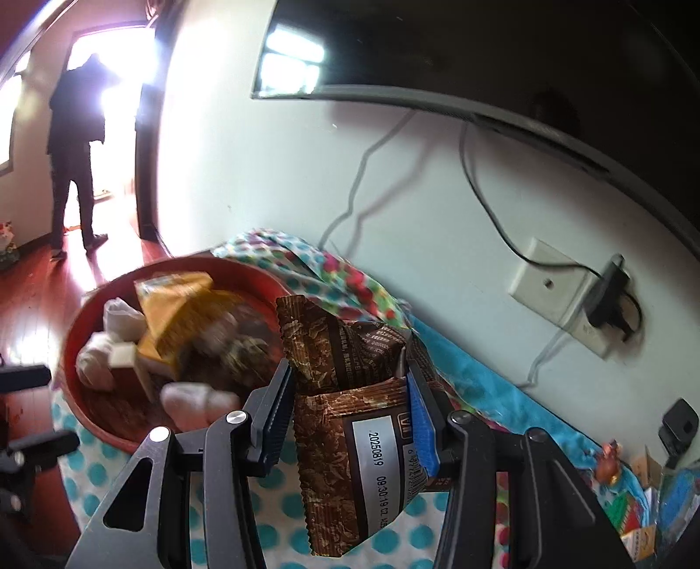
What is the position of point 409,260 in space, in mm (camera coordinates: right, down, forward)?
(94, -59, 424)

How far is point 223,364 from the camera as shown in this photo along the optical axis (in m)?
0.269

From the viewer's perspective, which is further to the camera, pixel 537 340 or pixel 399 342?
pixel 537 340

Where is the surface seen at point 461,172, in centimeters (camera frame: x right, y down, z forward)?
(15.4, -17.3, 32.6)

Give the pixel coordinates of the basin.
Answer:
[74, 337]

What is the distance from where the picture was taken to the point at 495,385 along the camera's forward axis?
1.066ft

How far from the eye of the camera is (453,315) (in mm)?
390

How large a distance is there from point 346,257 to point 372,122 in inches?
10.21

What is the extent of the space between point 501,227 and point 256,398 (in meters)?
0.347

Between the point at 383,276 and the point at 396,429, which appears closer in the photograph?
the point at 396,429

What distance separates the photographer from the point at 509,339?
13.11 inches

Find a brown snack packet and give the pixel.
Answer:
(345,429)

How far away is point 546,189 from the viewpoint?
0.250 m

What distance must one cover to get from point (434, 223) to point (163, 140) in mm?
1957

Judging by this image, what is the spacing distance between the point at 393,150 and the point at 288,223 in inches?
12.87

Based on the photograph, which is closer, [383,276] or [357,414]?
[357,414]

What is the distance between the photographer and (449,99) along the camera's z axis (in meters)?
0.222

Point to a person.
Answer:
[78,131]

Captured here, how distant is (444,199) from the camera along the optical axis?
0.356 m

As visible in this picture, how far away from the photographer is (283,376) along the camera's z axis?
0.096 m
